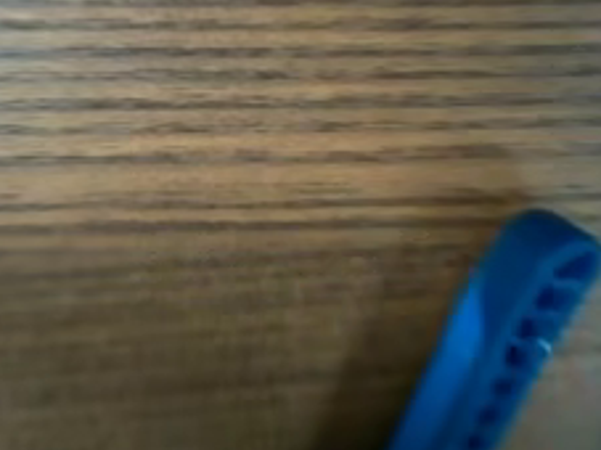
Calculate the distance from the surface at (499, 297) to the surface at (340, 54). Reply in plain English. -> The distance from the surface at (499, 297) to the surface at (340, 54) is 1.4 in.
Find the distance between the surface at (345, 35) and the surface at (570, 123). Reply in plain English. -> The surface at (345, 35) and the surface at (570, 123) sit about 1.2 in from each other.
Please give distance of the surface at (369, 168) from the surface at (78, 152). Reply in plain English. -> The estimated distance from the surface at (78, 152) to the surface at (369, 168) is 1.4 in.
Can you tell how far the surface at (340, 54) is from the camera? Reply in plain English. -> The distance between the lens and the surface at (340, 54) is 3.9 in.
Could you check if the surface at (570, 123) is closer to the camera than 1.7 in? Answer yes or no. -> no
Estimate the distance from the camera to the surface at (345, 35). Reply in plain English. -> Looking through the camera, the surface at (345, 35) is about 3.9 in away.
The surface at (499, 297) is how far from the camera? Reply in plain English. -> The distance between the lens and the surface at (499, 297) is 4.2 in.
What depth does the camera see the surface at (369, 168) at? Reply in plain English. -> Measured from the camera, the surface at (369, 168) is 4.1 in away.
